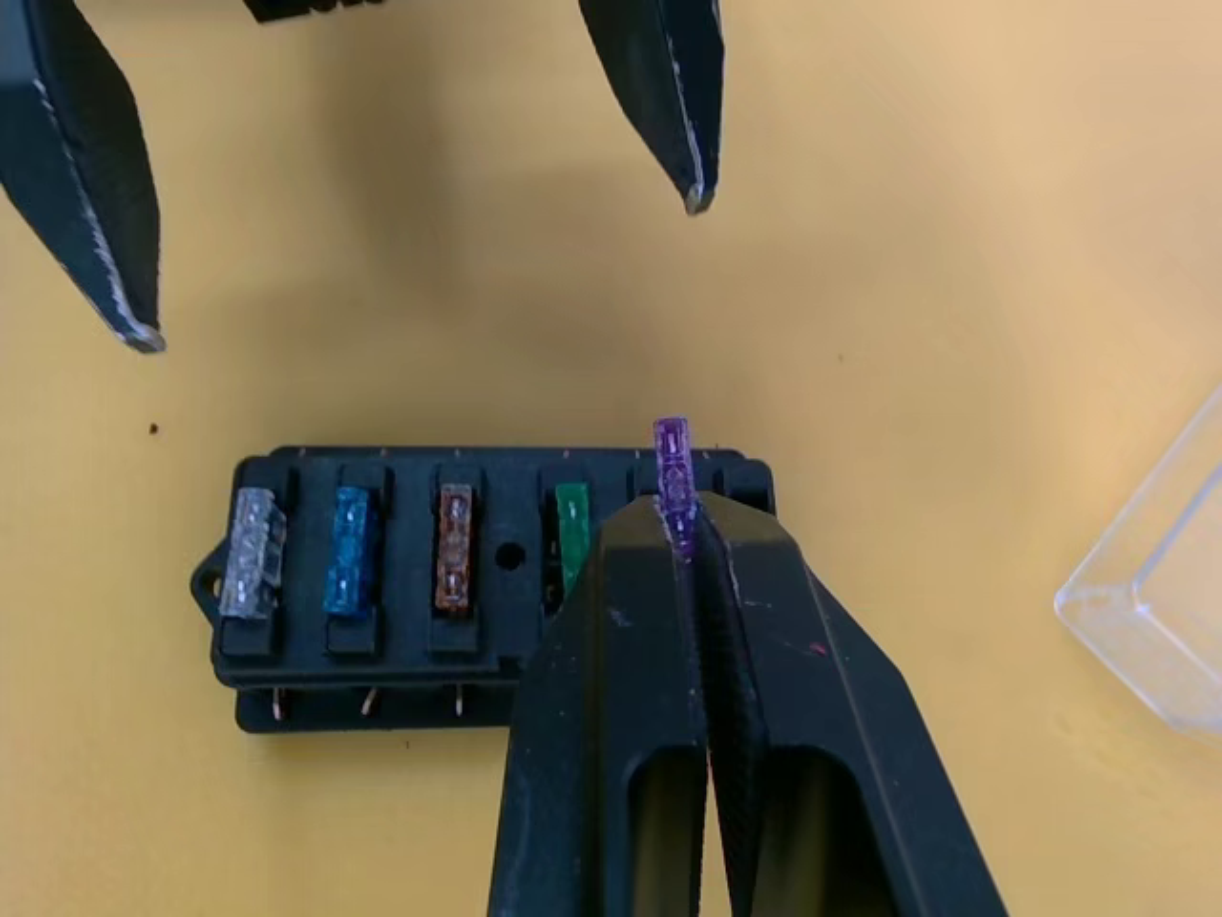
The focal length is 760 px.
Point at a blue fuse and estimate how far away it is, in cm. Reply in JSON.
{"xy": [354, 533], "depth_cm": 12.0}
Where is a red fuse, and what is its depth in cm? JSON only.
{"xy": [455, 507], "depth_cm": 12.6}
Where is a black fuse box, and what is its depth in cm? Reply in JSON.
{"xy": [409, 663], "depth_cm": 11.9}
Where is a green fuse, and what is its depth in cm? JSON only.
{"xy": [569, 495], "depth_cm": 12.9}
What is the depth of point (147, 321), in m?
0.099
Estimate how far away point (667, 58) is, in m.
0.099
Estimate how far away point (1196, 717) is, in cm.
15.1
